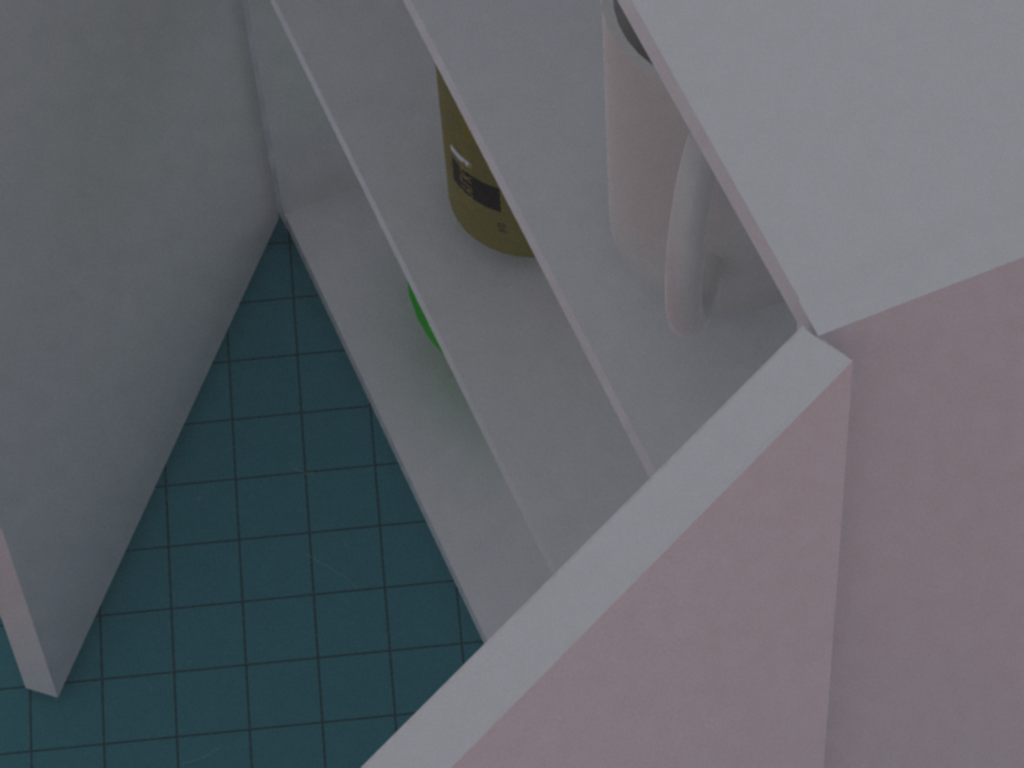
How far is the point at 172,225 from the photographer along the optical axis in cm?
140.1

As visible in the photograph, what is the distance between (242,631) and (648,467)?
18.46 inches

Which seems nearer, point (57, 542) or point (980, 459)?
point (980, 459)

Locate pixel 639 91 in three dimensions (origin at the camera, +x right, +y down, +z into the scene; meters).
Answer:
(0.034, -0.078, 0.945)

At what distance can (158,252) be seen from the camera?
1393 millimetres

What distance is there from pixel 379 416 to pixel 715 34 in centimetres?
67.5

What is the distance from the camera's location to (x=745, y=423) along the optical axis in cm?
76.2

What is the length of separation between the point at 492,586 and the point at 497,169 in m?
0.408

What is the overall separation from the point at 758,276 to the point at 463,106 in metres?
0.116

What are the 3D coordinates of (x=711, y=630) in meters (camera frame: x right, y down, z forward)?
(0.045, 0.056, 0.802)

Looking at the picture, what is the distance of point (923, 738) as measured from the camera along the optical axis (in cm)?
97.4

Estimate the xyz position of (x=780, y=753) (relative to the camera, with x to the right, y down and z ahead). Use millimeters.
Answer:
(68, 94, 903)

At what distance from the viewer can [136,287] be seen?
1.379 m

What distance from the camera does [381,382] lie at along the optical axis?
1483 mm

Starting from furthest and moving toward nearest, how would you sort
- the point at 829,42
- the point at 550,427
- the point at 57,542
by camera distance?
the point at 57,542 → the point at 550,427 → the point at 829,42

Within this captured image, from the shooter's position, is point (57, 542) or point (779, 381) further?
point (57, 542)

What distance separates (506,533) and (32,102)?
0.317 m

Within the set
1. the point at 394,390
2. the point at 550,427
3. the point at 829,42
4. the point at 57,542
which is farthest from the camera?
the point at 394,390

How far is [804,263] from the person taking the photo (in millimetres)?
783

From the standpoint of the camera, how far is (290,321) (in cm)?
151.3

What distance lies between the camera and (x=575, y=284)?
1.023 meters

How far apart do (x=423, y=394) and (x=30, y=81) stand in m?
0.314
